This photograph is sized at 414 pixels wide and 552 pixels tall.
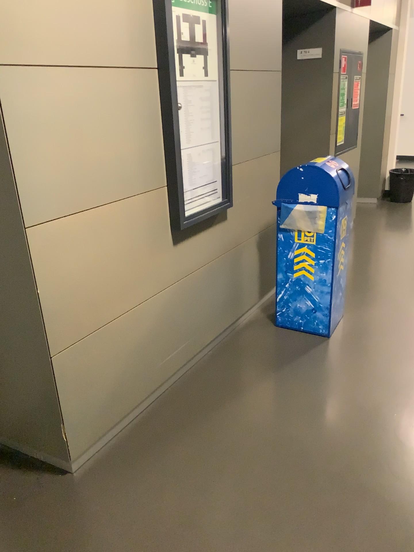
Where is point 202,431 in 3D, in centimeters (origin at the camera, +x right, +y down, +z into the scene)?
(-2, 76, 216)

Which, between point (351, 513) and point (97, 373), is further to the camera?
point (97, 373)

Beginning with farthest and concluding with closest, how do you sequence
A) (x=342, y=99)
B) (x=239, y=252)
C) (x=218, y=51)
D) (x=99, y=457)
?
(x=342, y=99) → (x=239, y=252) → (x=218, y=51) → (x=99, y=457)

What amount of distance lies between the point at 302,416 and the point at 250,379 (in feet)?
1.30

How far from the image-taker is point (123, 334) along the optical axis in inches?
82.2

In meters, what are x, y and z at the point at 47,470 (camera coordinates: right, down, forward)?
(-0.68, 0.86, 1.97)

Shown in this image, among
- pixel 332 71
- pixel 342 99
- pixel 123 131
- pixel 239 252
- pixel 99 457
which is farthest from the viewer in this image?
pixel 342 99

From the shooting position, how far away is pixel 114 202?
6.28ft

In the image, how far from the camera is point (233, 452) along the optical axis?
2.02m

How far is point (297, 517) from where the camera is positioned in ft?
5.57

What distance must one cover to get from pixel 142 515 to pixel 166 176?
1.44m

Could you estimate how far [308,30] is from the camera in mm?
3855

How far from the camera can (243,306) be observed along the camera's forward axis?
3137mm

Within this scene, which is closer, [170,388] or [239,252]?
[170,388]

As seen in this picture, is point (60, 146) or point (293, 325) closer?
point (60, 146)

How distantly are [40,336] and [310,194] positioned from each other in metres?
1.69

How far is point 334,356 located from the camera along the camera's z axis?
272 centimetres

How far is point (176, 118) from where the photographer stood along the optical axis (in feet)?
7.01

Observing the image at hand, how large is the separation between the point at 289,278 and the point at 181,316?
0.79 meters

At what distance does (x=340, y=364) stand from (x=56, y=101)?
200 cm

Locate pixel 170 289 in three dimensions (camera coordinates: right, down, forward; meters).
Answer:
(-0.18, 0.10, 2.37)

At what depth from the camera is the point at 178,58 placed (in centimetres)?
212

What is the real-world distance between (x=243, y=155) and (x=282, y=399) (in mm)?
1439
